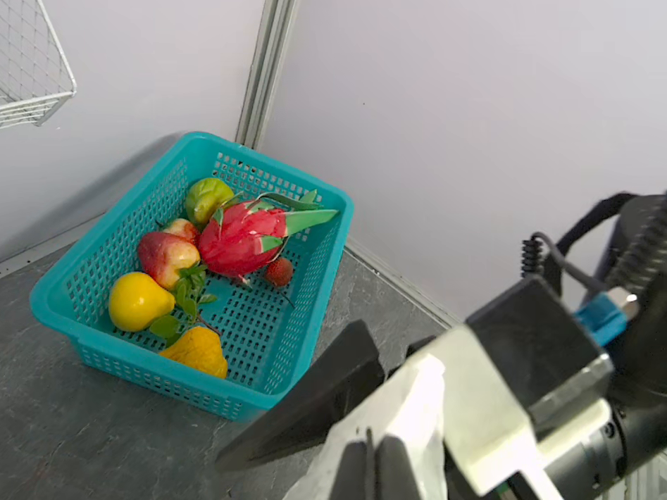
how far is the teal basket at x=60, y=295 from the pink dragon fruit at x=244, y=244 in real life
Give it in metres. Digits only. 0.204
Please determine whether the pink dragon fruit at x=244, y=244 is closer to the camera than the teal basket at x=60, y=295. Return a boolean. False
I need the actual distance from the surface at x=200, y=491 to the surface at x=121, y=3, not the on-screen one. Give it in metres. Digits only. 0.491
